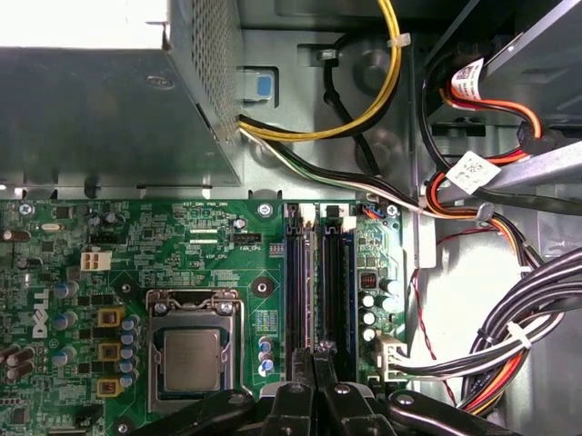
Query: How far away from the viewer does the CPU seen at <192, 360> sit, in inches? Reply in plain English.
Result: Looking through the camera, the CPU seen at <192, 360> is about 7.6 in away.
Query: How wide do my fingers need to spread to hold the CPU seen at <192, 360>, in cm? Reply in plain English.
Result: A grasp on the CPU seen at <192, 360> requires a jaw opening of about 3.1 cm.
